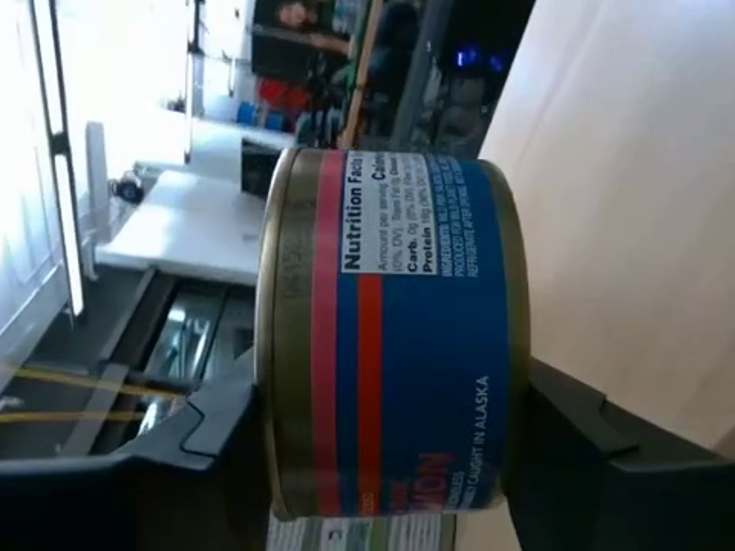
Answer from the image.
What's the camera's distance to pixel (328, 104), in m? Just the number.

3.175

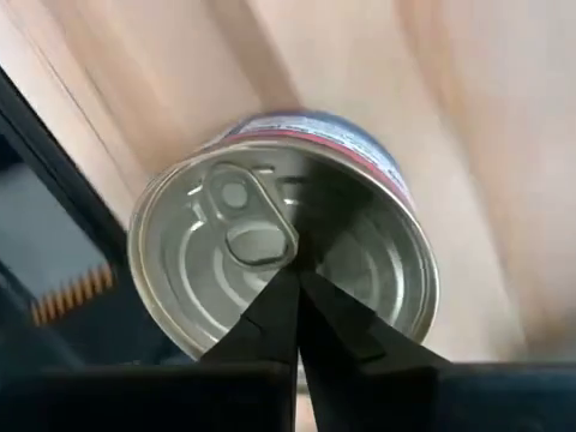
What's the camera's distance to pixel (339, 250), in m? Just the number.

0.104

